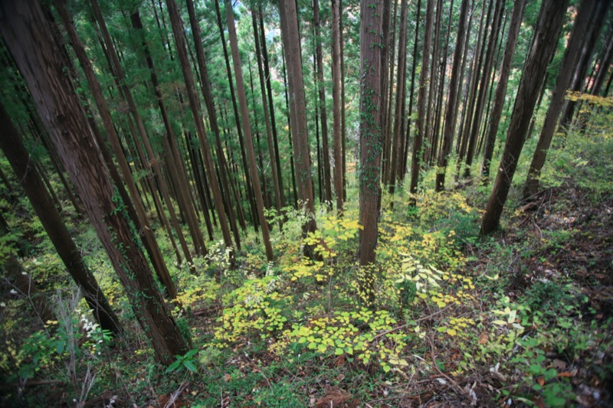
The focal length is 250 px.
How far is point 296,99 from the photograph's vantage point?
6969mm

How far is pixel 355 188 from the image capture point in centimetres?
2072

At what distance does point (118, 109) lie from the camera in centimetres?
730

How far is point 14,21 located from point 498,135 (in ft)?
77.0

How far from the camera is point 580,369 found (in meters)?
2.15

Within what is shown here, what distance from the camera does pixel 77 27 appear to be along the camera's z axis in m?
7.69

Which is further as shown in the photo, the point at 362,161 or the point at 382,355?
the point at 362,161

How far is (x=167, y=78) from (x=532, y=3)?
1529 centimetres

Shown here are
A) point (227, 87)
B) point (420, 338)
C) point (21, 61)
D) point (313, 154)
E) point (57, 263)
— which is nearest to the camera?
point (21, 61)

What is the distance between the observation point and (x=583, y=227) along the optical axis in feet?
15.1

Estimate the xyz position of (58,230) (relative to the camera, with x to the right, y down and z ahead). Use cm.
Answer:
(-511, 55, 508)

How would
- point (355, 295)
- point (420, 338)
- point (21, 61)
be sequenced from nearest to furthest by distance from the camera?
point (21, 61), point (420, 338), point (355, 295)

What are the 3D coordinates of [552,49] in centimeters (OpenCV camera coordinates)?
(471, -297, 473)

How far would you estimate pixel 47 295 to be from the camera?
5.17 meters

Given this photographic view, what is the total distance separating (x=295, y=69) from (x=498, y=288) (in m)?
6.70

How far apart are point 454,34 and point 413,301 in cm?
1973

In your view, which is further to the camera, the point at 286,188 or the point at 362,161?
the point at 286,188

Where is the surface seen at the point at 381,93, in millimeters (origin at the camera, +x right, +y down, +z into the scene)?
(1312, -1931, 4281)

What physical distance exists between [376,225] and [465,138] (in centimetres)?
1147

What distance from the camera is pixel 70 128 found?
2703 mm

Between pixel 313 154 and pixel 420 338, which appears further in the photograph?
pixel 313 154

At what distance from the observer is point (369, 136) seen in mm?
4340

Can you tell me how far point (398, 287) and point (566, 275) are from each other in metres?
2.52
